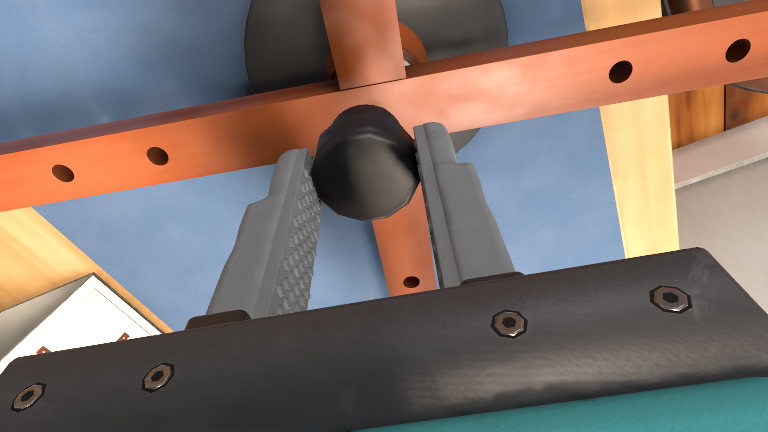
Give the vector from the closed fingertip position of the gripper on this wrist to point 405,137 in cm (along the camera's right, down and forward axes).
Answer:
(1.3, -0.6, -1.3)

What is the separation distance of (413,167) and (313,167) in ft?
0.103

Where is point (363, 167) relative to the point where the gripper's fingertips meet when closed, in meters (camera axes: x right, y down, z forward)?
(0.000, 0.003, -0.013)

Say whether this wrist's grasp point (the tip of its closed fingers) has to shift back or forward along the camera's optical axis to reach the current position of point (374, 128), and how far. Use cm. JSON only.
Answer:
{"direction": "back", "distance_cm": 1.9}

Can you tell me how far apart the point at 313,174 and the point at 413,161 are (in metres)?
0.032

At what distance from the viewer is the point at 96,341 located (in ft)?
1.231

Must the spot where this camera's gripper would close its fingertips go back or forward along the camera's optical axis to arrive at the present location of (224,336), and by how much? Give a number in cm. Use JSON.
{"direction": "back", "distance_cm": 8.4}

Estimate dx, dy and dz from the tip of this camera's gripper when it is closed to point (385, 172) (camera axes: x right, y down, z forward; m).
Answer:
(0.007, 0.005, -0.012)

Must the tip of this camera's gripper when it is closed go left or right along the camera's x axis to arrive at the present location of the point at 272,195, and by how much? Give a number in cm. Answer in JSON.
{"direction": "left", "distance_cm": 2.5}

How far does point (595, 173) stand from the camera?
0.320m

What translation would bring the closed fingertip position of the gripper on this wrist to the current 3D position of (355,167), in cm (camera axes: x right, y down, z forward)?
(-0.3, 0.3, -1.3)

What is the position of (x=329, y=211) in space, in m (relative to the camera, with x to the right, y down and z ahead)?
(-0.041, -0.003, 0.334)

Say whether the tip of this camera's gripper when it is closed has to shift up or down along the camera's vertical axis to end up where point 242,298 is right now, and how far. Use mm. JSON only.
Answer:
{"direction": "down", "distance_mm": 36}

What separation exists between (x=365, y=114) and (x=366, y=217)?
0.034 m

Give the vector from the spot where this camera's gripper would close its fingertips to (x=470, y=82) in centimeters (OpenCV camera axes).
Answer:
(4.5, -4.1, 4.7)

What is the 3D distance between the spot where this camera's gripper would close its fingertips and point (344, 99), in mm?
62

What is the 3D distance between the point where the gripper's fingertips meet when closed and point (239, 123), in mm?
87

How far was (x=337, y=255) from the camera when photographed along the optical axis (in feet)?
1.180

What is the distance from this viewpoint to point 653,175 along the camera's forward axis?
337mm

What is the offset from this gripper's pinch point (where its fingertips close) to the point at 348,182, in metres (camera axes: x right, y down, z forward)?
(-0.005, 0.008, -0.010)
